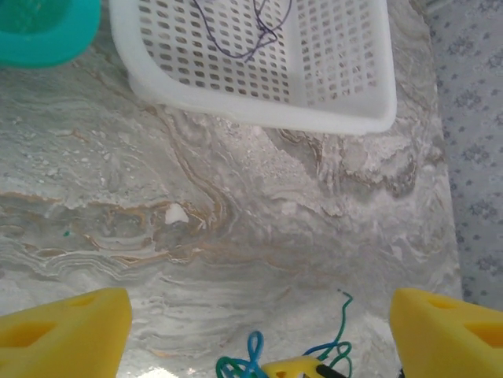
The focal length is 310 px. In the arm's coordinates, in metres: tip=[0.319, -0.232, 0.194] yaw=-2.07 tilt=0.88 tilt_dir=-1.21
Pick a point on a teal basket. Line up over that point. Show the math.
Teal basket: pixel (44, 33)
Where the gripper would land: (115, 268)
Gap right in the picture: about -0.061 m
Gap up in the picture: about 0.104 m
Picture right, in the arm's axes = (cos(yaw), sin(yaw)) = (cos(-2.07), sin(-2.07)) = (-0.479, -0.878)
Picture up, in the arm's axes = (-sin(yaw), cos(yaw)) = (0.878, -0.479)
Move = gap right * picture right + gap up * picture up = -0.061 * (-0.479, -0.878) + 0.104 * (0.878, -0.479) = (0.121, 0.004) m
Target = tip + move = (0.319, -0.232) + (0.121, 0.004) = (0.440, -0.228) m
Length of the move = sqrt(0.121^2 + 0.004^2) = 0.121 m
Lined up before moving (within 0.02 m)? 0.121 >= 0.02, so no
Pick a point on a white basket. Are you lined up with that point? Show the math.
White basket: pixel (324, 79)
Where the gripper would land: (115, 268)
Gap right in the picture: about 0.191 m
Gap up in the picture: about 0.197 m
Picture right, in the arm's axes = (cos(yaw), sin(yaw)) = (cos(-2.07), sin(-2.07)) = (-0.479, -0.878)
Picture up, in the arm's axes = (-sin(yaw), cos(yaw)) = (0.878, -0.479)
Move = gap right * picture right + gap up * picture up = 0.191 * (-0.479, -0.878) + 0.197 * (0.878, -0.479) = (0.081, -0.262) m
Target = tip + move = (0.319, -0.232) + (0.081, -0.262) = (0.400, -0.494) m
Length of the move = sqrt(0.081^2 + (-0.262)^2) = 0.274 m
Lined up (within 0.02 m)? 0.274 >= 0.02, so no
